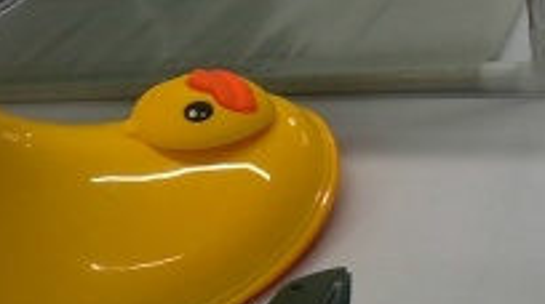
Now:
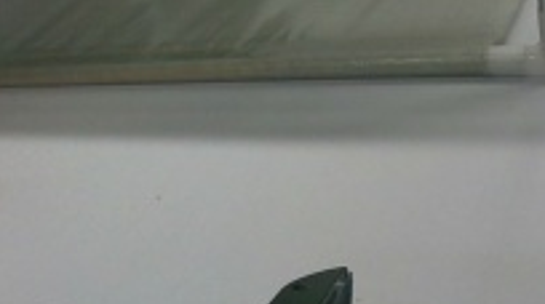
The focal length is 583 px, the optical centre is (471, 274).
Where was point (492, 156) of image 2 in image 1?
[485, 169]
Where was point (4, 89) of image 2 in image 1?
[13, 104]
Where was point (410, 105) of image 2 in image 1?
[405, 119]
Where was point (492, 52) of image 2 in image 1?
[486, 68]
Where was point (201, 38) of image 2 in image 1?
[204, 54]
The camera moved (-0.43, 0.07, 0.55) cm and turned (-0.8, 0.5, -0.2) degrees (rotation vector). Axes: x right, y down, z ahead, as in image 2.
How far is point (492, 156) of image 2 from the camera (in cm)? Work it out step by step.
Same point in image 1: (485, 169)
Lens distortion: small
With the camera's turn undone = (485, 169) rotated by (0.8, -0.5, 0.2) degrees = (480, 161)
Shift in x = 480 - 492 = -12 px
Pixels from centre = 480 - 471 = 9 px
Depth = (focal length * move right - pixels from centre * move ahead) / shift = (583 * (-0.43) - 9 * 0.55) / (-12) = (-250.69 - 4.95) / (-12) = -255.64 / (-12) = 21.3 cm
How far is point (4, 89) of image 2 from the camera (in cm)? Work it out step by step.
Same point in image 1: (13, 104)
Lens distortion: too large to triangulate
Estimated depth ≈ 32.8 cm
